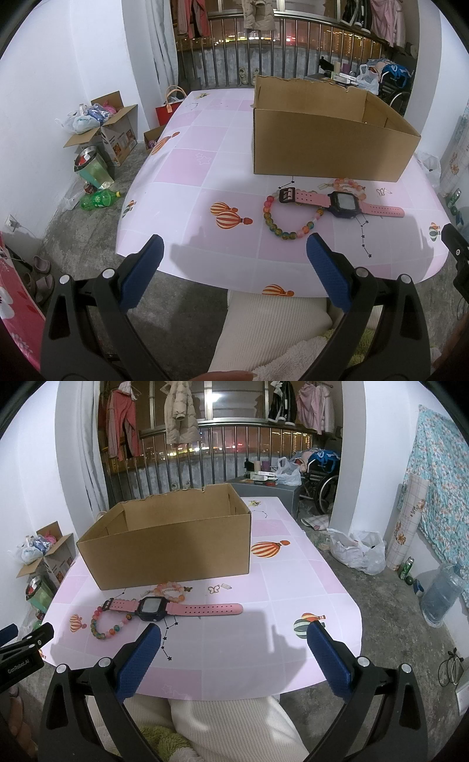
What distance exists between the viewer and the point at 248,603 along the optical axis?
265 millimetres

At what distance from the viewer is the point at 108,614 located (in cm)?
24.7

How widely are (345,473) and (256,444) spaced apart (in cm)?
134.8

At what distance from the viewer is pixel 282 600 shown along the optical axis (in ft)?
0.875

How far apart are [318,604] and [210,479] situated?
2351 mm

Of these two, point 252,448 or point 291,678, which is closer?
point 291,678

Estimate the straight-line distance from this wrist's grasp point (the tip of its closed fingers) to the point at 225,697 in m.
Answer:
0.108

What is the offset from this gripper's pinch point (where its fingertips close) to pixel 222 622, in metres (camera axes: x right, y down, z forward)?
(-0.015, 0.027, 0.113)

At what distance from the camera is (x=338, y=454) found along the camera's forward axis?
119.9 centimetres

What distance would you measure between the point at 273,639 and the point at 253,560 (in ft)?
0.549

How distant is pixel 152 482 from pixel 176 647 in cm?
251.3

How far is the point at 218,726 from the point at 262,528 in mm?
432

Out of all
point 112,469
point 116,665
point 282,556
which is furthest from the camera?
point 112,469

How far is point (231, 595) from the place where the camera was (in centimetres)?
27.8

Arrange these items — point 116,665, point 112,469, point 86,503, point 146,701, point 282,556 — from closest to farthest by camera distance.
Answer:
1. point 116,665
2. point 146,701
3. point 282,556
4. point 86,503
5. point 112,469

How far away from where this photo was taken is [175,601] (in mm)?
266

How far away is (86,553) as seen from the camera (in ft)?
0.758

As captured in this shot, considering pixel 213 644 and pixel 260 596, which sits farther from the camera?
pixel 260 596

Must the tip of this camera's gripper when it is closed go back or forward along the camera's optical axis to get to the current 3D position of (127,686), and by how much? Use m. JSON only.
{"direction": "back", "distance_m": 0.069}

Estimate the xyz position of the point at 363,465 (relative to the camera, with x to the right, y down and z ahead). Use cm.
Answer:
(88.6, -74.2, 80.3)

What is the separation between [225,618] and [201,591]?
0.225ft

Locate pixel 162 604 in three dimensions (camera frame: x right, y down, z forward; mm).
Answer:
(-103, 42, 249)

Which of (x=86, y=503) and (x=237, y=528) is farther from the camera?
(x=86, y=503)

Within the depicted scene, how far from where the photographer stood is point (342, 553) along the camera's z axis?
1079 mm

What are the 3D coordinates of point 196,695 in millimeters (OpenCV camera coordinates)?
(-42, 137, 169)

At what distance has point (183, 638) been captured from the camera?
0.223m

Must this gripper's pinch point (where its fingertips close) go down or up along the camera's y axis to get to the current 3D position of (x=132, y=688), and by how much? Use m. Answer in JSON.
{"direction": "down", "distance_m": 0.018}
